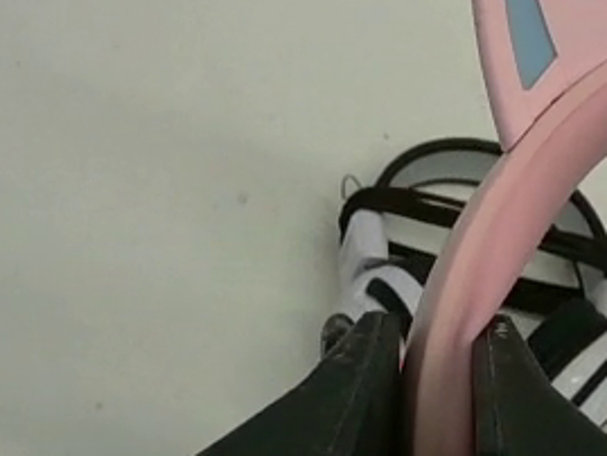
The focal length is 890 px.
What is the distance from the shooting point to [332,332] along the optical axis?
0.40m

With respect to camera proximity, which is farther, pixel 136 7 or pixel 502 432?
pixel 136 7

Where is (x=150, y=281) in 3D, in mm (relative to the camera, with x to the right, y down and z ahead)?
(-73, 26, 453)

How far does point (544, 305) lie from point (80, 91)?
10.77 inches

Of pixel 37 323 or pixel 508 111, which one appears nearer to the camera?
pixel 508 111

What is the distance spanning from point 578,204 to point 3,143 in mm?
303

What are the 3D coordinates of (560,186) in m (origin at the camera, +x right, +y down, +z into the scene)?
(0.041, -0.007, 0.137)

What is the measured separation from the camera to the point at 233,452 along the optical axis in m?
0.09

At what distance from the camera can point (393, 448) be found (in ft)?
0.42

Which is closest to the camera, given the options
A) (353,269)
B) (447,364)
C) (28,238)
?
(447,364)

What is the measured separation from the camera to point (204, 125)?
19.78 inches

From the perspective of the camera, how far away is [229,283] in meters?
0.46

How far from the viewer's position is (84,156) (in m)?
0.48

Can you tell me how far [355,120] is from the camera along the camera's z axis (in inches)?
20.69

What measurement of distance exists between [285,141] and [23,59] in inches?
5.59

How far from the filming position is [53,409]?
415 millimetres

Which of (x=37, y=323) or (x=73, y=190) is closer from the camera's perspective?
(x=37, y=323)

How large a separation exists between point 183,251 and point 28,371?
0.301 ft

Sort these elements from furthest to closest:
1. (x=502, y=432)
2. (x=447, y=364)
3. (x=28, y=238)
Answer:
(x=28, y=238) > (x=447, y=364) > (x=502, y=432)

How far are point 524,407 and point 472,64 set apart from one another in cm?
49.6

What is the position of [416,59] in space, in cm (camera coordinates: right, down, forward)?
(7.2, -10.7, 55.9)

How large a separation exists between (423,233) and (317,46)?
158mm

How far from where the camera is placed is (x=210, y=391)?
1.418ft
